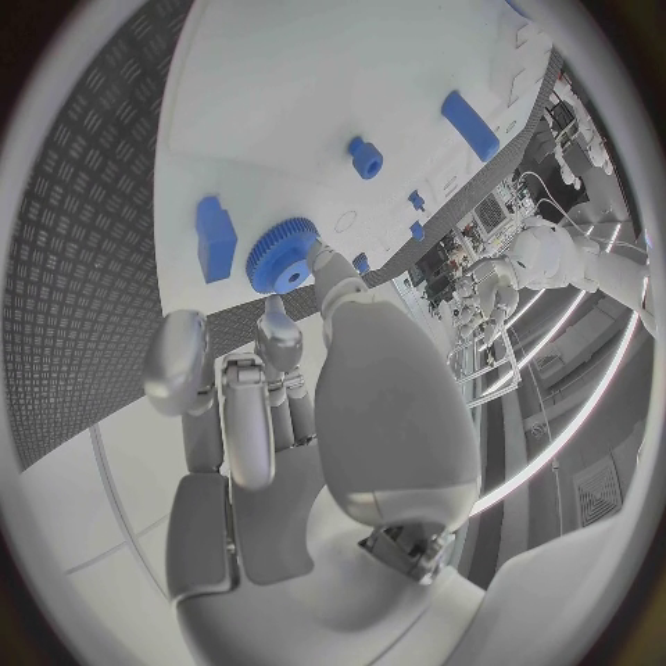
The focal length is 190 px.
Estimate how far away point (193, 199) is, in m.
0.06
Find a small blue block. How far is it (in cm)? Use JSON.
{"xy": [215, 232], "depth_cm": 6.3}
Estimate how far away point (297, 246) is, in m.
0.12
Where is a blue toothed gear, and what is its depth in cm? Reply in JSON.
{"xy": [278, 262], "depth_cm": 12.2}
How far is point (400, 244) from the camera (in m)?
0.35
